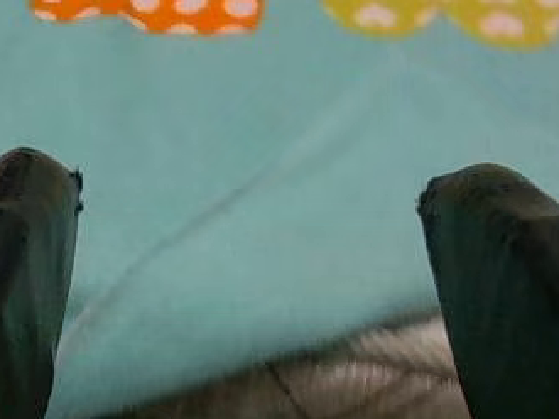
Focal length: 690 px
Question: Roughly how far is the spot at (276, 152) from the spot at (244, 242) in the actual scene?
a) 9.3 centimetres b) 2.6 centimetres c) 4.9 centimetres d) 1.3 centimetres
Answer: c

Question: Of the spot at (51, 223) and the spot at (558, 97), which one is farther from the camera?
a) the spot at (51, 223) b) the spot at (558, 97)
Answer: b

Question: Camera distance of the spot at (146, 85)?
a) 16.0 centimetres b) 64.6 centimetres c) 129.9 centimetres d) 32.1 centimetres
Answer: d

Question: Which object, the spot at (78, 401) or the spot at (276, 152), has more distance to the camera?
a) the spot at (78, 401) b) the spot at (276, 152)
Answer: b

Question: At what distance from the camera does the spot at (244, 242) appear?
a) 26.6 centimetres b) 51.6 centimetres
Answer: a

